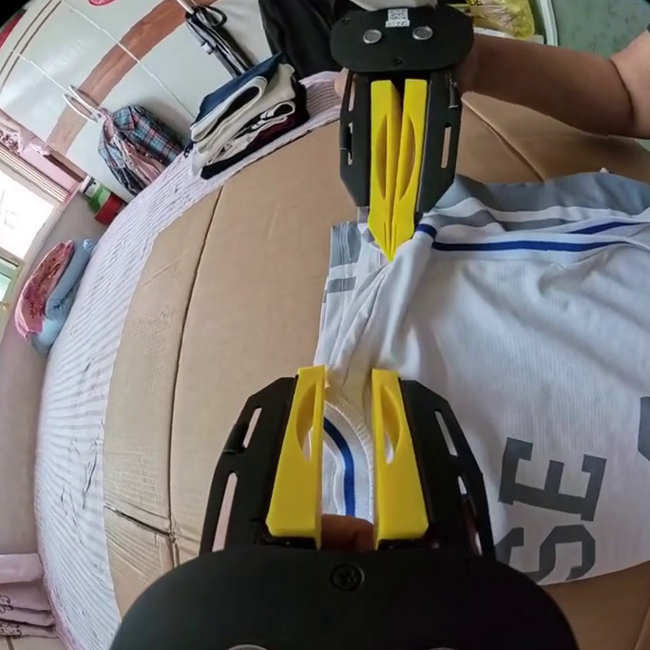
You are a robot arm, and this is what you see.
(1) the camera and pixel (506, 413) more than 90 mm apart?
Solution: Yes
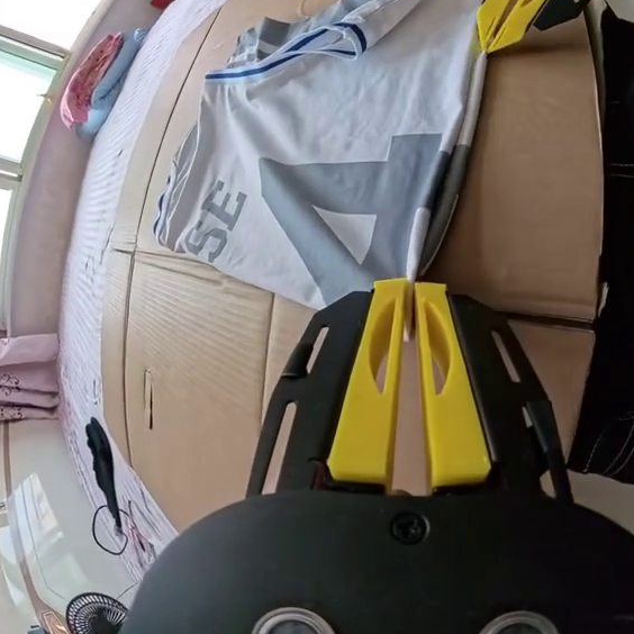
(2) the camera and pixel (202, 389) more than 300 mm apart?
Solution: Yes
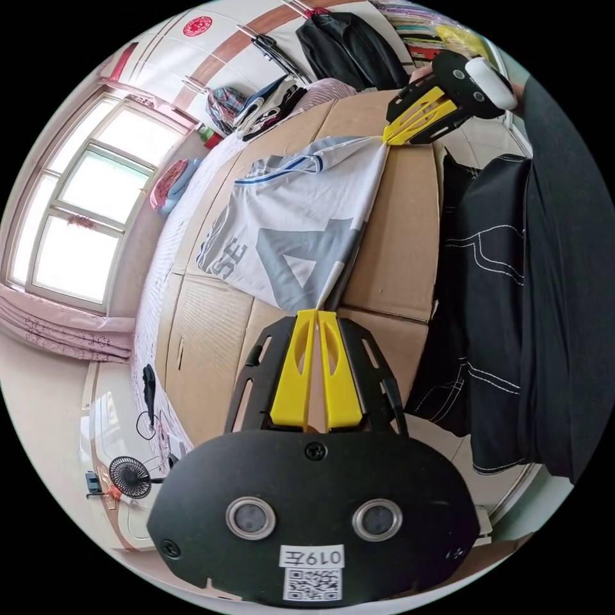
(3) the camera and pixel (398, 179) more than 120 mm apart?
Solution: Yes
